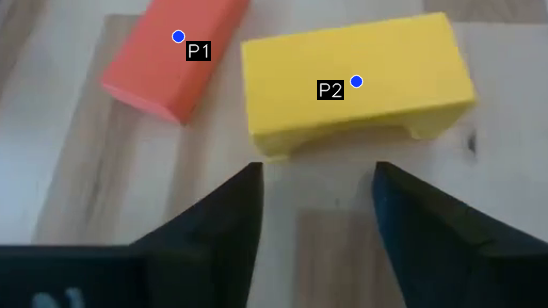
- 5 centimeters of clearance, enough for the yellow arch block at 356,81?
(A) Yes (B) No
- A
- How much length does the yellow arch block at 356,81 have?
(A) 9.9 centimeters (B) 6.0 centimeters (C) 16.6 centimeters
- B
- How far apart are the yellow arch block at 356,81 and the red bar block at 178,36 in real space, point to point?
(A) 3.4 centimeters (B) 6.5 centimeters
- B
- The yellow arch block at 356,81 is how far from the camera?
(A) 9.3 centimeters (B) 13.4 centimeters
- A
